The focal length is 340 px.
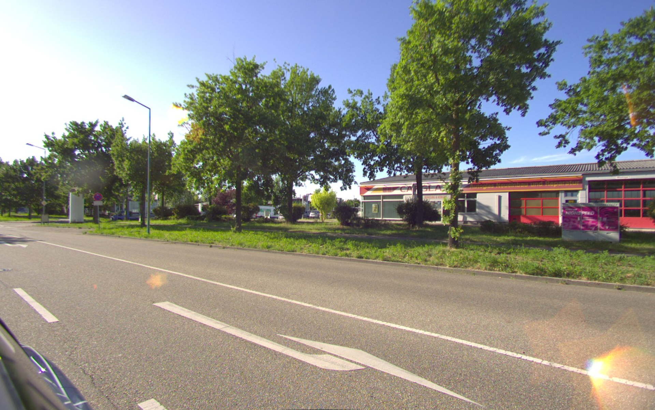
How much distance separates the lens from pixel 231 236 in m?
18.9

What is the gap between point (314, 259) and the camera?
40.1ft

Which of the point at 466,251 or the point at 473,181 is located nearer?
the point at 466,251

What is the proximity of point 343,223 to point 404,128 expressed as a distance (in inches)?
571

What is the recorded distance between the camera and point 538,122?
1729cm

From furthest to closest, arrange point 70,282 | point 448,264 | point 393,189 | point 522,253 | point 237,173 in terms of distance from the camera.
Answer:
point 393,189, point 237,173, point 522,253, point 448,264, point 70,282

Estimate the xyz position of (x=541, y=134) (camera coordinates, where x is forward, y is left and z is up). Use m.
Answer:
(17.43, -11.23, 3.45)

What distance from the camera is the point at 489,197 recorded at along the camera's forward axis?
29.2m

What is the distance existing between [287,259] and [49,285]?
6.70m

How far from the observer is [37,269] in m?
9.00

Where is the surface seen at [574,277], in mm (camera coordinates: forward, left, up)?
(8188, -6065, -1734)

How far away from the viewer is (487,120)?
10.7m

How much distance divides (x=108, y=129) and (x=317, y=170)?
24727mm

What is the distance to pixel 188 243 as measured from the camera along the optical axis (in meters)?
17.9

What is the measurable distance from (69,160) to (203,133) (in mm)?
22932

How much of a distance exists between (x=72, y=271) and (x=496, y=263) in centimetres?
1136

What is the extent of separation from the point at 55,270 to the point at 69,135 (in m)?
34.2

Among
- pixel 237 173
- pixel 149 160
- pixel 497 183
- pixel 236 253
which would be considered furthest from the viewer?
pixel 497 183

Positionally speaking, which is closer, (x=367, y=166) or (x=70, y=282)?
(x=70, y=282)

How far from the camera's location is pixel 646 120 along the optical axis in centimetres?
1376

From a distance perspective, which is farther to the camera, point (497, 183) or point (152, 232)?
point (497, 183)

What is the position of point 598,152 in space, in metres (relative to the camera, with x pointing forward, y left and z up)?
(18.45, -14.99, 2.69)

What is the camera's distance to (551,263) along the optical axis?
29.7ft
